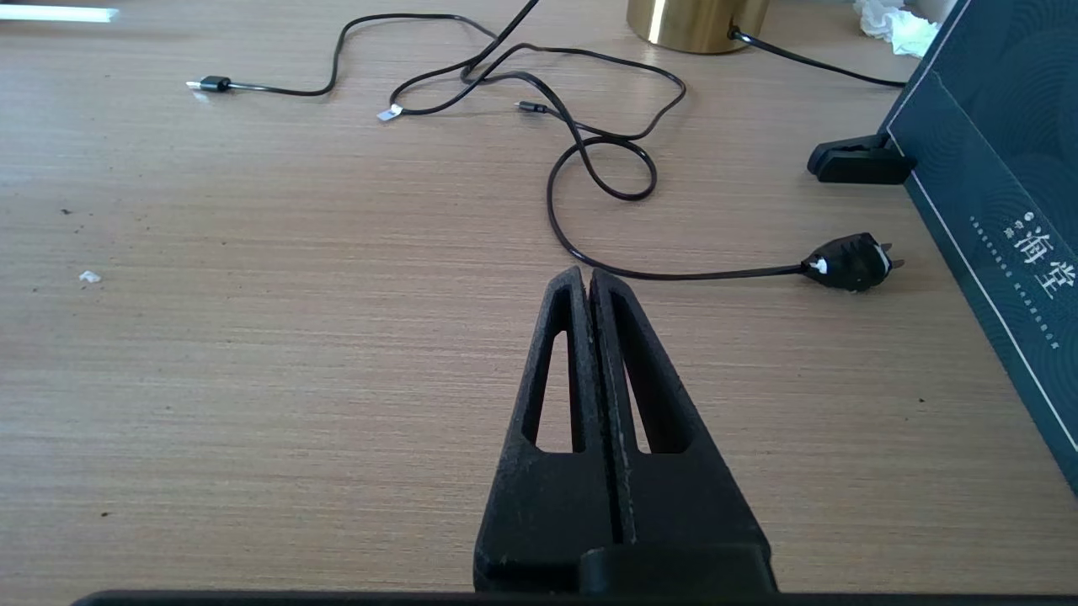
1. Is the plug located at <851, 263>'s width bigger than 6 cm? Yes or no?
no
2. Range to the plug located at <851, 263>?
301 mm
